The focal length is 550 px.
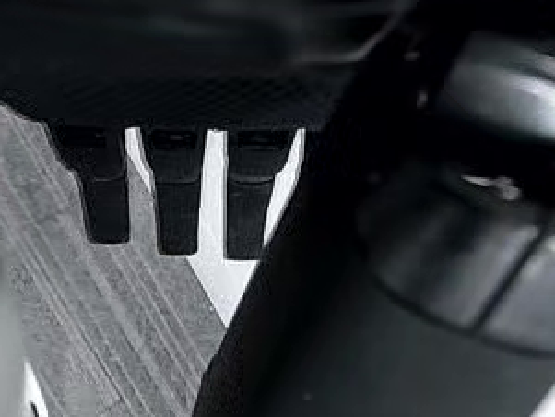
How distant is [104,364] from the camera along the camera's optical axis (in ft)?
1.895

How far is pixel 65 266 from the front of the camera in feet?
1.917

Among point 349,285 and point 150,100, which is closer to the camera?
point 349,285

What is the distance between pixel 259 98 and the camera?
0.276 ft

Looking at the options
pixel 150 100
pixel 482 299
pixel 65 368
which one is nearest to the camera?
pixel 482 299

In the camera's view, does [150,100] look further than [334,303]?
Yes

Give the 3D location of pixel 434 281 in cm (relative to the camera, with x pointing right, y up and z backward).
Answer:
(1.3, -0.6, -4.9)

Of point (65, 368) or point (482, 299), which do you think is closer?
point (482, 299)

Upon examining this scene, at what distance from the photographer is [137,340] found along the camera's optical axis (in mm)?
602

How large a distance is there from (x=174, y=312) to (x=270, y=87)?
580mm

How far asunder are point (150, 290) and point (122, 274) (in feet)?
0.123

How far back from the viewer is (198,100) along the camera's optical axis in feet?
0.280

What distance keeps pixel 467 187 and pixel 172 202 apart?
12.1 centimetres

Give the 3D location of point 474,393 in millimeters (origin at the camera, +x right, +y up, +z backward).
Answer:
(19, -18, -53)

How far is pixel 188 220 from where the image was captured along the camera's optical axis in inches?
6.73

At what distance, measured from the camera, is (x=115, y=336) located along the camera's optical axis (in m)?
0.591

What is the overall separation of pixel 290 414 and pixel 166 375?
0.593 metres

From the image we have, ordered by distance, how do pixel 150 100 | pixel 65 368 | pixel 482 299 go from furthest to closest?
pixel 65 368
pixel 150 100
pixel 482 299

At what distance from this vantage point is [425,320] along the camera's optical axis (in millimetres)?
50

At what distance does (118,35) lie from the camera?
0.058 metres

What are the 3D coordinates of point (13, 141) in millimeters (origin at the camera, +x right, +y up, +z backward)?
(-288, 74, -590)

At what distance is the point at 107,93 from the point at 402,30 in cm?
4.5
